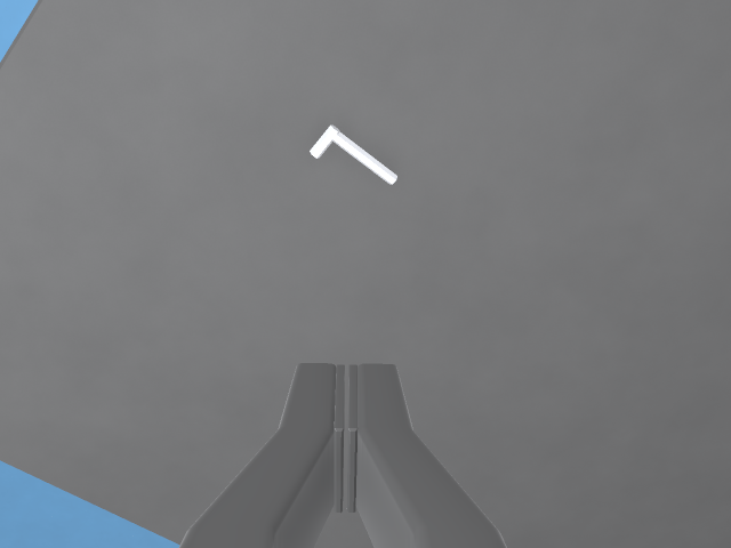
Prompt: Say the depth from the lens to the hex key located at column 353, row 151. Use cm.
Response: Somewhere near 36.5 centimeters.

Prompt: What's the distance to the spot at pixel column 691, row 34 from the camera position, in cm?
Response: That's 34.9 centimeters.

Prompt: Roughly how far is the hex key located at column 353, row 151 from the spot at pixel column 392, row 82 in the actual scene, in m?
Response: Around 0.041 meters.

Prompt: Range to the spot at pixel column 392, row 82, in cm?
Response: Roughly 35.3 centimeters from the viewpoint.

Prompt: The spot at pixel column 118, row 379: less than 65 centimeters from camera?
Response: Yep.

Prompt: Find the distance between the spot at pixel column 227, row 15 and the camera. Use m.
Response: Looks like 0.332 meters.

